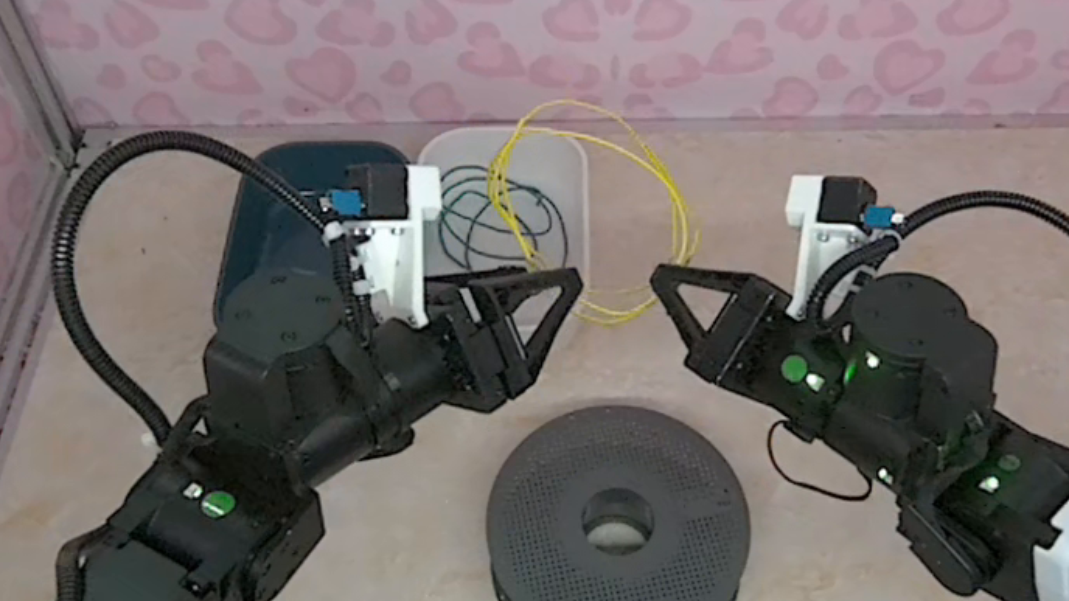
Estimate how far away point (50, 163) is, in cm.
126.2
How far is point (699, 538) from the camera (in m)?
0.87
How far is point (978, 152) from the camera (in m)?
1.22
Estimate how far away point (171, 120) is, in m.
1.25
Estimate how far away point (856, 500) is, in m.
0.69
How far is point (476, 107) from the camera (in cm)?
125.2
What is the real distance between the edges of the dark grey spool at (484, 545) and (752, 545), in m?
0.20
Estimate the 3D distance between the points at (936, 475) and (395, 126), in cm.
79.5
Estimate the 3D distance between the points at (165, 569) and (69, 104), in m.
0.84
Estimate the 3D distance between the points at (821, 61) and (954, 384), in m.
0.70
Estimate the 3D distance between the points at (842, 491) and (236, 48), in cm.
77.9
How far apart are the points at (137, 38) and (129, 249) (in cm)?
21.4
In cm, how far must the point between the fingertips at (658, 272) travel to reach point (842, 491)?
17.8
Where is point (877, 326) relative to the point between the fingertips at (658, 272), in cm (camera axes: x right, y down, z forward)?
9.4, 2.0, -17.6
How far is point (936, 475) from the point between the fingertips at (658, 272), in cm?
22.7
